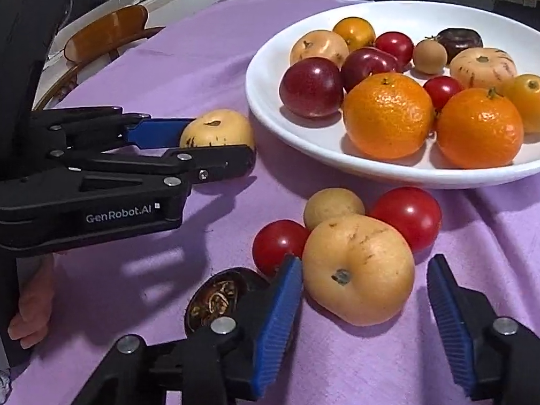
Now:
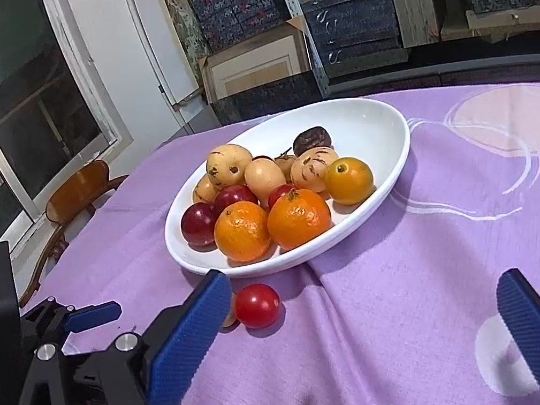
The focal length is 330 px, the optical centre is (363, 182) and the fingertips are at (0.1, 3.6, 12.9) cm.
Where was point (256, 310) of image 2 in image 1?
[411, 225]
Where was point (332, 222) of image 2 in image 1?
[520, 147]
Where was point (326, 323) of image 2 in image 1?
[511, 282]
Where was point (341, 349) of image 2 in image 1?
[528, 322]
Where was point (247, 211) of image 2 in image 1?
[413, 90]
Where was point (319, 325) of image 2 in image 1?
[504, 282]
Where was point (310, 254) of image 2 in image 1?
[491, 180]
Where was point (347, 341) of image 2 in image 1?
[533, 313]
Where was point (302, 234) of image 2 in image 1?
[489, 150]
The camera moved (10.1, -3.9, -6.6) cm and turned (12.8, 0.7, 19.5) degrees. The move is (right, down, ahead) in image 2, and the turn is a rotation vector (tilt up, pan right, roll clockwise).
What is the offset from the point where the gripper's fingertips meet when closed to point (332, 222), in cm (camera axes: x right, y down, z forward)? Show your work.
Match in image 1: (520, 147)
Lens distortion: large, but it mostly cancels out here
Without the rotation = (520, 147) rotated by (-12.8, -0.7, -19.5) degrees = (505, 171)
Disparity in x = 505 - 332 = 173 px
Pixels from centre = 505 - 363 = 142 px
Depth = (focal length * move right - pixels from centre * move ahead) / disparity = (330 * 10.1 - 142 * (-6.6)) / 173 = (3333 - (-937.2)) / 173 = 4270.2 / 173 = 24.7 cm
Right of the camera = (x - centre x) * depth / focal length = (332 - 363) * 24.7 / 330 = -2.3 cm
Down from the camera = (y - centre y) * depth / focal length = (222 - 182) * 24.7 / 330 = 3.0 cm
Offset = (right, down, depth) - fingertips = (-2.3, 3.0, 24.7) - (0.1, 3.6, 12.9) = (-2.4, -0.6, 11.8) cm
Between the fingers? no
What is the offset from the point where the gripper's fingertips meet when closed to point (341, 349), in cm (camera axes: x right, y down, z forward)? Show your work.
Match in image 1: (528, 322)
Lens distortion: too large to triangulate
Depth by eye ≈ 16.8 cm
Right of the camera ≈ -1.2 cm
Down from the camera ≈ 9.4 cm
Offset = (right, down, depth) - fingertips = (-1.2, 9.4, 16.8) - (0.1, 3.6, 12.9) = (-1.3, 5.8, 3.9) cm
Between the fingers? no
